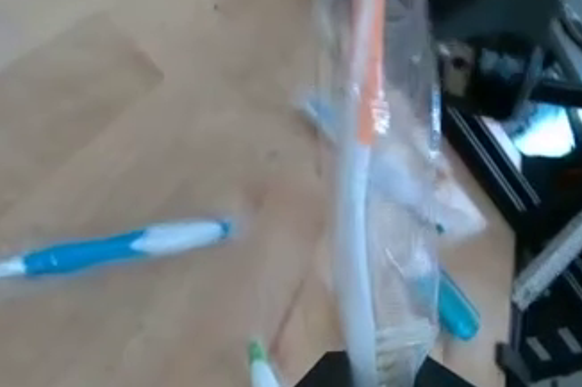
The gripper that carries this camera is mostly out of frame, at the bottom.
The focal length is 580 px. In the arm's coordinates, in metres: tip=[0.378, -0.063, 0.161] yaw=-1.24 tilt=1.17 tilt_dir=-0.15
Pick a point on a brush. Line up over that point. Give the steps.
Brush: pixel (366, 213)
Where the gripper would land: (372, 371)
Error right in the picture ≈ -0.012 m
Error up in the picture ≈ 0.026 m
Picture right, in the arm's axes = (cos(yaw), sin(yaw)) = (cos(-1.24), sin(-1.24)) = (0.325, -0.946)
Picture up, in the arm's axes = (-sin(yaw), cos(yaw)) = (0.946, 0.325)
Move = error right × picture right + error up × picture up = -0.012 × (0.325, -0.946) + 0.026 × (0.946, 0.325) = (0.021, 0.020) m
Goal = tip + move = (0.378, -0.063) + (0.021, 0.020) = (0.399, -0.043) m
Distance to move = √(0.021² + 0.020²) = 0.029 m
Already lined up (within 0.02 m)? 0.029 ≥ 0.02, so no
